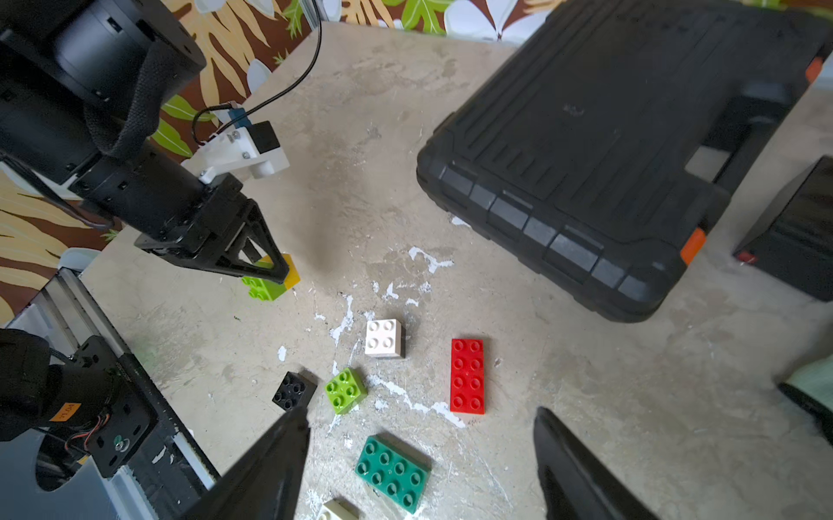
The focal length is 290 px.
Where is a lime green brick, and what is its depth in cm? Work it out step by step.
Location: (345, 388)
Endpoints: (332, 379), (355, 405)
Span in pixels = √((355 − 332)² + (405 − 379)²) = 35 px
True span ≈ 3.5 cm
Distance from the camera = focal length × true span ÷ span in pixels = 290 × 3.5 ÷ 35 = 29.0 cm
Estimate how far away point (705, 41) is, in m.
0.312
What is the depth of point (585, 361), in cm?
28.2
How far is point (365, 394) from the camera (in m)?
0.314
